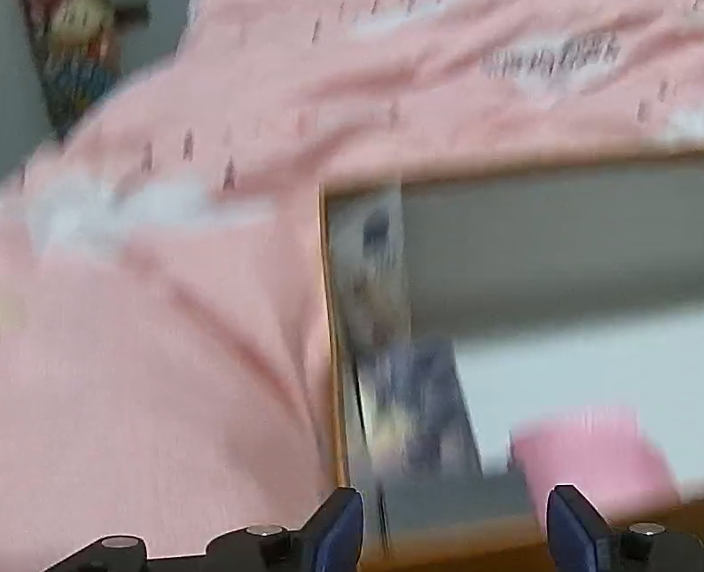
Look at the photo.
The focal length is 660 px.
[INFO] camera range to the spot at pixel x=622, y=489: 0.301 meters
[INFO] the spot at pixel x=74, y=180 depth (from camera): 0.500 meters
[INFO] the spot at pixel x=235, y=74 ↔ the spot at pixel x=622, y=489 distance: 0.615 meters
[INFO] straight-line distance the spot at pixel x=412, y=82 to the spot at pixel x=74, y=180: 0.385 meters
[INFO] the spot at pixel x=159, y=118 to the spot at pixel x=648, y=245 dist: 0.490 meters
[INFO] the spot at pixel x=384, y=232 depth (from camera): 0.356 meters
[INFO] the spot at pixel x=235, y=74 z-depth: 0.731 meters
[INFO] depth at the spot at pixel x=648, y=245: 0.396 meters
